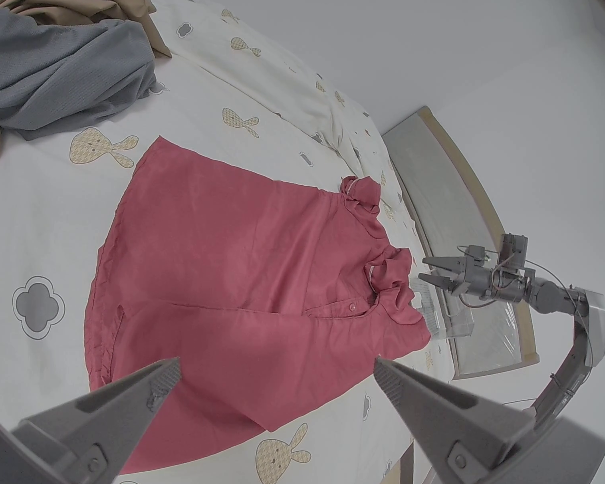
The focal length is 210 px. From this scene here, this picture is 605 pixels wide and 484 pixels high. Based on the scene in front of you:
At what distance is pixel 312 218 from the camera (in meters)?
0.332

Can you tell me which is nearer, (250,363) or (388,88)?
(250,363)

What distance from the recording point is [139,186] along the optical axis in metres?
0.170

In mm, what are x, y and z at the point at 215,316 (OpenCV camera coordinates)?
(-81, 70, 176)

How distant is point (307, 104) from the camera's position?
1.669 ft

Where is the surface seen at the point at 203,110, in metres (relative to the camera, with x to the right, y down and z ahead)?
(-0.164, -0.233, 0.300)

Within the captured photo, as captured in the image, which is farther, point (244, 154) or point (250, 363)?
point (244, 154)

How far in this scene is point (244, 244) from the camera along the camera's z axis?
0.240m

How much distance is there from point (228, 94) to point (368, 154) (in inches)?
18.67

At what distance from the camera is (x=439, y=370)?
0.618 meters

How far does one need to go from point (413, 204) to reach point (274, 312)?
46.55 inches

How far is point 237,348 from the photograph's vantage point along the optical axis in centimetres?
17.0

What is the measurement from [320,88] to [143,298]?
33.94 inches

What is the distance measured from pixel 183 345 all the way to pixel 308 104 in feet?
1.972

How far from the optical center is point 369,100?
1.061 m

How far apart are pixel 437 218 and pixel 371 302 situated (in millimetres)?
898

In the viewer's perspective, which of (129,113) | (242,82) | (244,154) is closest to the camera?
(129,113)

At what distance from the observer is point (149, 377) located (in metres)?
0.057

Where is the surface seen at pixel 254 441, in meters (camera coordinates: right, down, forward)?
(-0.042, 0.204, 0.152)

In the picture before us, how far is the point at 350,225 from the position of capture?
0.455 metres

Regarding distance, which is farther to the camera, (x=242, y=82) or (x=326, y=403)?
(x=242, y=82)

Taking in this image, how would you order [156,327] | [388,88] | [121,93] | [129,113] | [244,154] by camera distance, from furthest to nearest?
[388,88], [244,154], [129,113], [121,93], [156,327]

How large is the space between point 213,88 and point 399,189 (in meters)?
0.731
